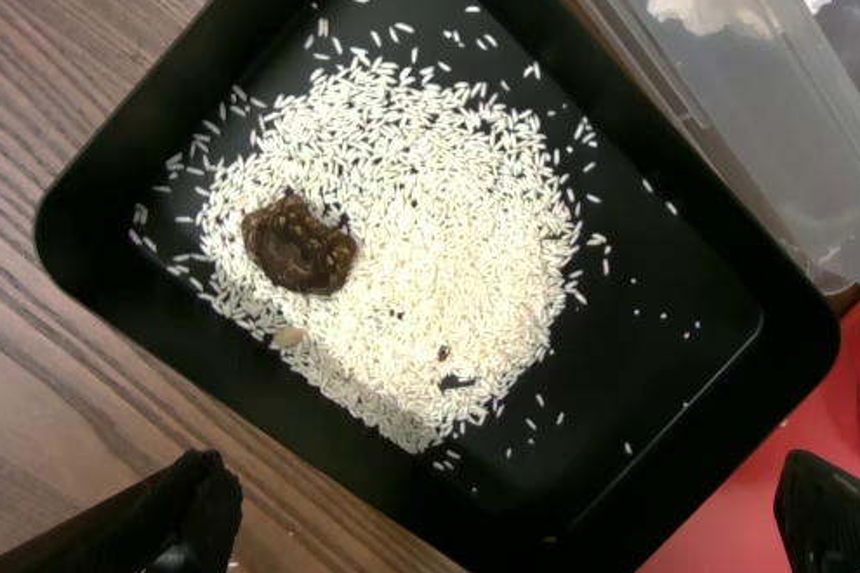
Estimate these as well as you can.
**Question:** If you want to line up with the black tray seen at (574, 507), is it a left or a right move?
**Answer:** Right

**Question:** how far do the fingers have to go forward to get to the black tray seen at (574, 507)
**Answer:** 13.5 centimeters

